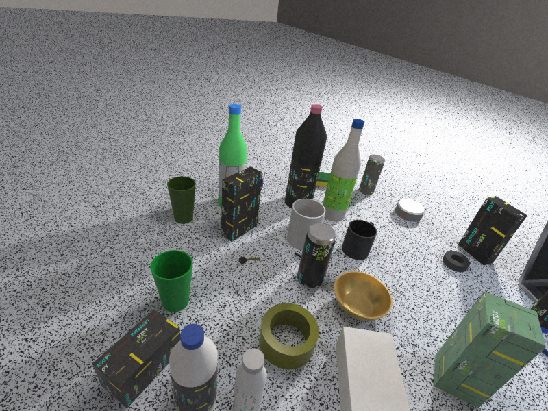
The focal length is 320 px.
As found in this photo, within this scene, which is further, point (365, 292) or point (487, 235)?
point (487, 235)

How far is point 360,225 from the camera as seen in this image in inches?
33.65

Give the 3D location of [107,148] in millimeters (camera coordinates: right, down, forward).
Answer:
(-605, -205, 1154)

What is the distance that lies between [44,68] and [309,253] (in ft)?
6.553

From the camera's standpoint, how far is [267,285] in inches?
28.67

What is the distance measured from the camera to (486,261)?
2.832 ft

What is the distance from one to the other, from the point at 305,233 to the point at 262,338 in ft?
0.979

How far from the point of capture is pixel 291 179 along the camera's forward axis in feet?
3.088

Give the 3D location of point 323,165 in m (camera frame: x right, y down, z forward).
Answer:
(0.194, -0.157, 1.244)

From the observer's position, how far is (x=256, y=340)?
0.616 metres

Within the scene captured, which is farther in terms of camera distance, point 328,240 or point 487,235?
point 487,235

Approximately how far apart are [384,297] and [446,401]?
0.210 metres

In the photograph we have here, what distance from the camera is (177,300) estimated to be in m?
0.622

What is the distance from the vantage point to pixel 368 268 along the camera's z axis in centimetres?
81.1

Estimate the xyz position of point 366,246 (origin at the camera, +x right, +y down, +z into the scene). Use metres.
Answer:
(0.234, 0.105, 0.807)

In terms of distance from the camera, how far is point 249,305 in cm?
67.9

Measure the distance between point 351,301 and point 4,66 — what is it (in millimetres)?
2217

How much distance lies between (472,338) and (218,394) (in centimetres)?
42.0

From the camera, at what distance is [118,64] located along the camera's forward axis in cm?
205.5

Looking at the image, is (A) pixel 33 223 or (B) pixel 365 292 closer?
(B) pixel 365 292

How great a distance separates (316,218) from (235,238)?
22.1 cm

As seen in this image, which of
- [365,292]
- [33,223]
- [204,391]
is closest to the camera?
[204,391]

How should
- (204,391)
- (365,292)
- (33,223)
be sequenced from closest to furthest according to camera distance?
(204,391) < (365,292) < (33,223)
